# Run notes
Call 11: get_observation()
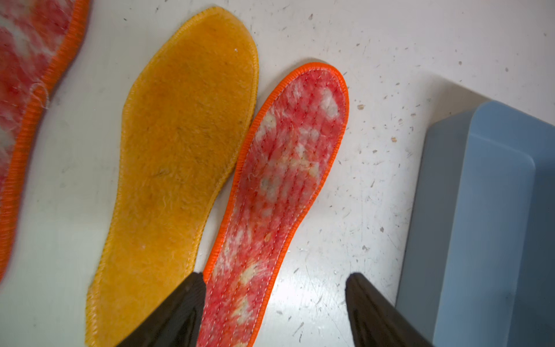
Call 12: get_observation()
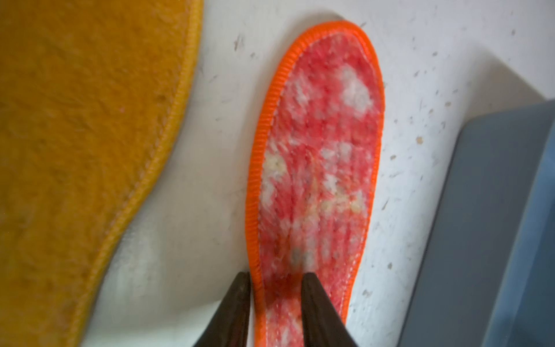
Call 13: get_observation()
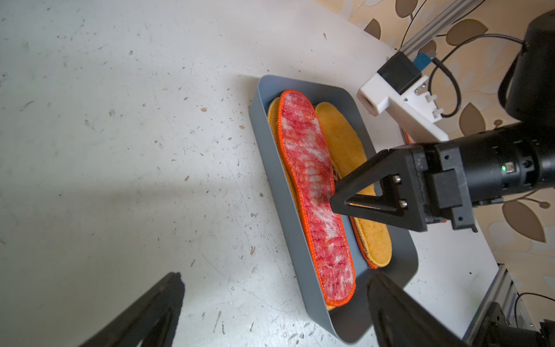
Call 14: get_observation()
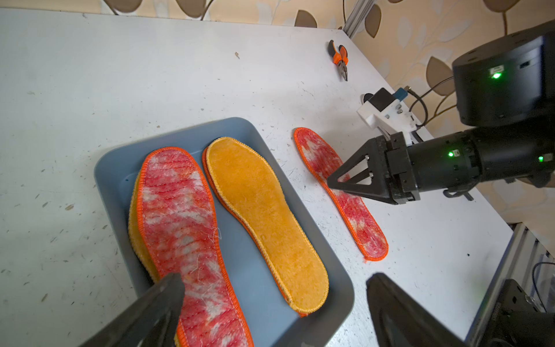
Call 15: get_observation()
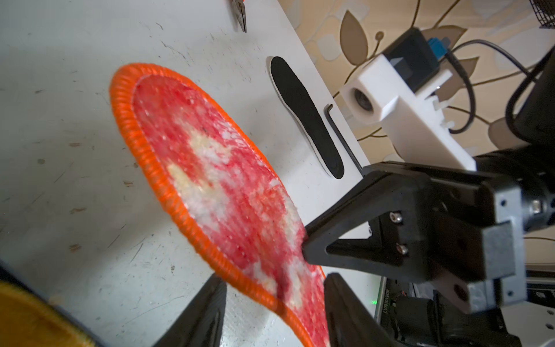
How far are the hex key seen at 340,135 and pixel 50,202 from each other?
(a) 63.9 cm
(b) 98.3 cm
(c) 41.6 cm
(c)

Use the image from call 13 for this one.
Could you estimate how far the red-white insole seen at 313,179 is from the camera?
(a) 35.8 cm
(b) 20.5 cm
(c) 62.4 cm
(b)

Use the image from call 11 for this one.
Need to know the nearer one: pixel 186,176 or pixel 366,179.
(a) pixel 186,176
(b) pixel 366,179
(a)

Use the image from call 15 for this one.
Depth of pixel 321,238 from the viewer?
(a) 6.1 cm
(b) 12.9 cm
(b)

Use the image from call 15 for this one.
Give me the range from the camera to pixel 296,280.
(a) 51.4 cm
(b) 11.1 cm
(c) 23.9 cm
(b)

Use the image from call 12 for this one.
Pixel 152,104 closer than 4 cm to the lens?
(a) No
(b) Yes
(a)

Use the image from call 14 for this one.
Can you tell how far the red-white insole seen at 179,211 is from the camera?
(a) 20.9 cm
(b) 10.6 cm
(a)

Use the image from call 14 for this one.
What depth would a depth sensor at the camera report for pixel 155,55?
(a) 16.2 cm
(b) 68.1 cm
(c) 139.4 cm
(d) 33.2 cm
(d)

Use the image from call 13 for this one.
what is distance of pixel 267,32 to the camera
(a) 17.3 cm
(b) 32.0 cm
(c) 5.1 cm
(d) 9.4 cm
(b)

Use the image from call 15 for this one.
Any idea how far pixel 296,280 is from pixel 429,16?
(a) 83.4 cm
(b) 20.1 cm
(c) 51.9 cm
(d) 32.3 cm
(c)

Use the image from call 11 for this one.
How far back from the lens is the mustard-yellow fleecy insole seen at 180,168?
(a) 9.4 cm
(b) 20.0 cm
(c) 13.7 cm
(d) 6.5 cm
(c)

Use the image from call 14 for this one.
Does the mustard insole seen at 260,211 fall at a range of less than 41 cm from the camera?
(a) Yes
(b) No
(a)

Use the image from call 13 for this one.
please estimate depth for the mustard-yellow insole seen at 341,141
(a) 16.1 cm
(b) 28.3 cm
(b)

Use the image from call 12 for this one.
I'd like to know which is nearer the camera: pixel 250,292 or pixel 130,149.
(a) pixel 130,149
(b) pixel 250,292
(a)

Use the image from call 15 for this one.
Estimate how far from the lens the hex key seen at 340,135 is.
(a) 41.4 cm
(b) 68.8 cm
(a)

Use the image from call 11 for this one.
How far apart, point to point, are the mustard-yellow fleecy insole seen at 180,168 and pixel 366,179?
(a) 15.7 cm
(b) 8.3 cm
(a)

